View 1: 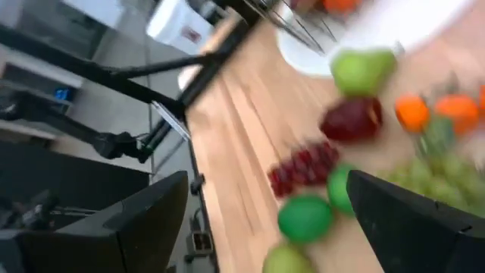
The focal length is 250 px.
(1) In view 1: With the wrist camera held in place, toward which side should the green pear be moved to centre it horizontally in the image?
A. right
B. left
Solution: B
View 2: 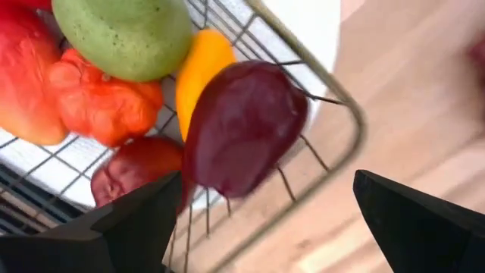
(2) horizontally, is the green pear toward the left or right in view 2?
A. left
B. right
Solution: A
